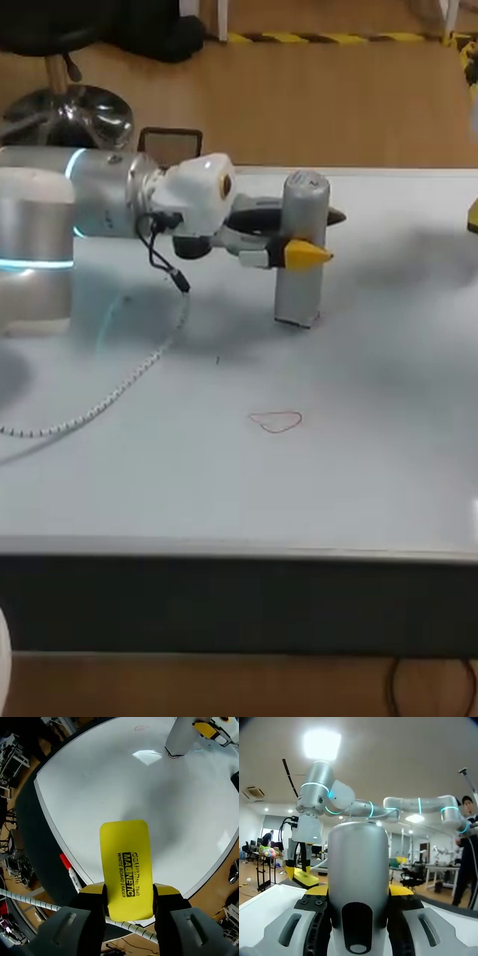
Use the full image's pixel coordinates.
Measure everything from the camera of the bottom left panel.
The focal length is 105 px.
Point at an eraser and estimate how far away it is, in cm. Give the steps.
Location: (127, 866)
Opposite edges: (103, 873), (151, 868)
Apparent size = sqrt((151 - 103)**2 + (873 - 868)**2) = 48 px
Real size ~ 4.7 cm
Distance from the camera = focal length * real size / apparent size = 105 * 4.7 / 48 = 10.3 cm
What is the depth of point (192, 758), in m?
0.178
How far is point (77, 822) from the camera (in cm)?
19.6
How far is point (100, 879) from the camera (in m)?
0.192
